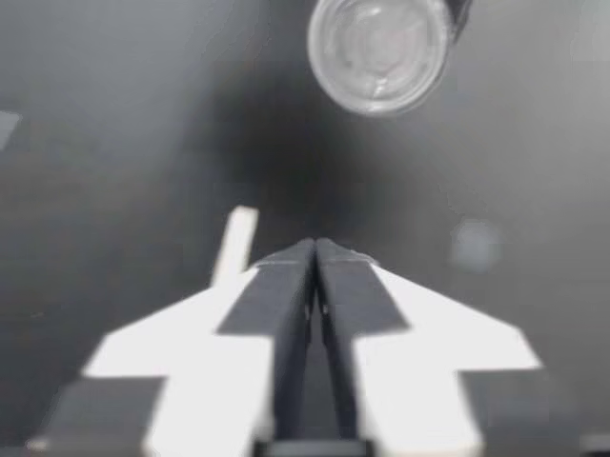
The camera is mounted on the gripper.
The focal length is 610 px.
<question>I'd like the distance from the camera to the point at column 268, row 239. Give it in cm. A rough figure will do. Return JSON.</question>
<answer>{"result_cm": 25}</answer>
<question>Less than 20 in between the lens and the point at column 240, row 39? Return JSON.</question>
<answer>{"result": true}</answer>
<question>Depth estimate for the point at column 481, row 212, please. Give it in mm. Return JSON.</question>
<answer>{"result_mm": 291}</answer>
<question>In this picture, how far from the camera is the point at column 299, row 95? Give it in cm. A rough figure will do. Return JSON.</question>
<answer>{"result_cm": 30}</answer>
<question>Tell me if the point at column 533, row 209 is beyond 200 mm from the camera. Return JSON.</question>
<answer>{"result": true}</answer>
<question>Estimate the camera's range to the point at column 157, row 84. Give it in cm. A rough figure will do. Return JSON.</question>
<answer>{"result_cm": 29}</answer>
